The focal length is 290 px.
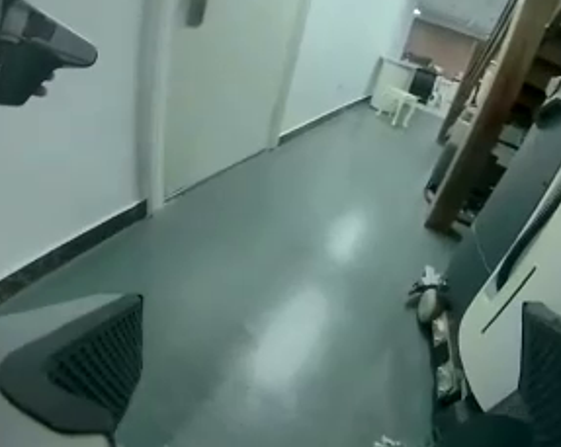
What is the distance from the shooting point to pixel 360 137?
264.6 centimetres

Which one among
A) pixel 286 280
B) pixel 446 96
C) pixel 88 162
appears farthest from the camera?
pixel 446 96

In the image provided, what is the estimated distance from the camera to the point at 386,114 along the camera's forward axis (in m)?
3.531

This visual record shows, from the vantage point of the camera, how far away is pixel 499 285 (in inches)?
25.94

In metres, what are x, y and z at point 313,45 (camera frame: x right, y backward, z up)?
(0.213, -1.826, 1.252)

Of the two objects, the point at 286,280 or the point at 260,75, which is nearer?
the point at 286,280

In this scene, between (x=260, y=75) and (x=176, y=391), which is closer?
(x=176, y=391)

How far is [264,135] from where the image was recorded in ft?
6.254

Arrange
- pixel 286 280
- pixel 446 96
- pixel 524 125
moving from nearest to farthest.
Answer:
pixel 286 280
pixel 524 125
pixel 446 96

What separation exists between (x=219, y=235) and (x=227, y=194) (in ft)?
1.037

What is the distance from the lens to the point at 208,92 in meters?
1.258

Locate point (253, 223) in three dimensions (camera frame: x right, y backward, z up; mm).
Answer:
(-131, -1423, -1)

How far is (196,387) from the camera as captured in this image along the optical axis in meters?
0.823

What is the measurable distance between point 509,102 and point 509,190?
746 mm

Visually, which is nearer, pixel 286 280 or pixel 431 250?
pixel 286 280

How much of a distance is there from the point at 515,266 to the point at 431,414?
1.848 ft

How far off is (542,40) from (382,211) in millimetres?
1309

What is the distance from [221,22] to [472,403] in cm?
160.4

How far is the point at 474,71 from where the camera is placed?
90.87 inches

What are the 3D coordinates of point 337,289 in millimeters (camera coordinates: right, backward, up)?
(227, -1204, -276)

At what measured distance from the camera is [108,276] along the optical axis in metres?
1.031

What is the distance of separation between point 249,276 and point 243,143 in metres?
0.893

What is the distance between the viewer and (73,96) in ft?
2.518
